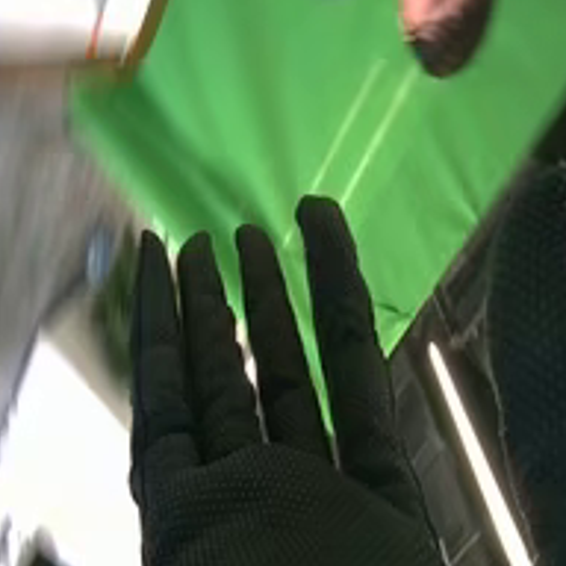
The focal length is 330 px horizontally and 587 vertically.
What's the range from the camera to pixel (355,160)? 1.36 m
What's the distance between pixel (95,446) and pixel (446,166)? 2.65 m
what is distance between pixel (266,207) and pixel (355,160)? 0.38 m
